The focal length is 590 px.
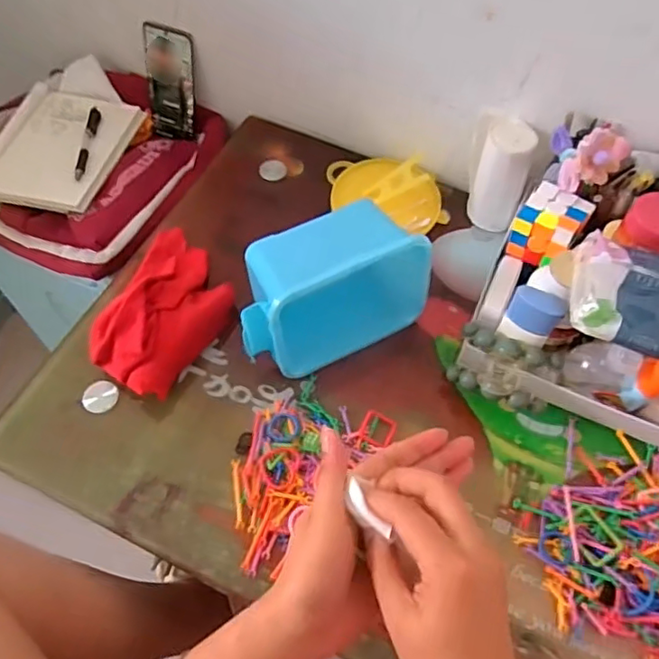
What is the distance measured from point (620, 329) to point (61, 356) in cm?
52.7

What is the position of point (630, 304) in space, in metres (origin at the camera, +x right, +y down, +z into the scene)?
(0.247, -0.020, 0.485)

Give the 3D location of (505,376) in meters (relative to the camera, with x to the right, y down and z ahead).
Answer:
(0.161, 0.043, 0.541)

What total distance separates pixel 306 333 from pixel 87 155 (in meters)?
0.41

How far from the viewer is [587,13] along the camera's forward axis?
1.764 feet

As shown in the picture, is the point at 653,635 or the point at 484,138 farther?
the point at 484,138

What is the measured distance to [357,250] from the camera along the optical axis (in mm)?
540

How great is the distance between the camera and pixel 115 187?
0.75 metres

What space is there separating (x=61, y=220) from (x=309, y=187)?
0.31 meters

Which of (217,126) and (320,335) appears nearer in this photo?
(320,335)

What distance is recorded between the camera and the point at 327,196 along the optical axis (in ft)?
2.37

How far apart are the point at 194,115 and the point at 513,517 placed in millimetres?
642

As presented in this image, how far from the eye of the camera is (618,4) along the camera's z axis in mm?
529

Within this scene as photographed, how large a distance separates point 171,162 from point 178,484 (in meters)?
0.44

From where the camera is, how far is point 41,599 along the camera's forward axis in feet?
1.46

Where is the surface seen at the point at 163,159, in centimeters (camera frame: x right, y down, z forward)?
(-22.0, -22.6, 78.5)

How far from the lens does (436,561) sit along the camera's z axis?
30.7cm

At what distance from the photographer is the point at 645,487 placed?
0.55 metres

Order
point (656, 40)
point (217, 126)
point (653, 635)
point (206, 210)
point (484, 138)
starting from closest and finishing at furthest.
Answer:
point (653, 635) → point (656, 40) → point (484, 138) → point (206, 210) → point (217, 126)

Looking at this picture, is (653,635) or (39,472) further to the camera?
(39,472)

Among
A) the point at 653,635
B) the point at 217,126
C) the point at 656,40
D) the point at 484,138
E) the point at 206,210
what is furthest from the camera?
the point at 217,126

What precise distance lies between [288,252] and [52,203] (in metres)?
0.35

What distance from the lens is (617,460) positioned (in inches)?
22.12
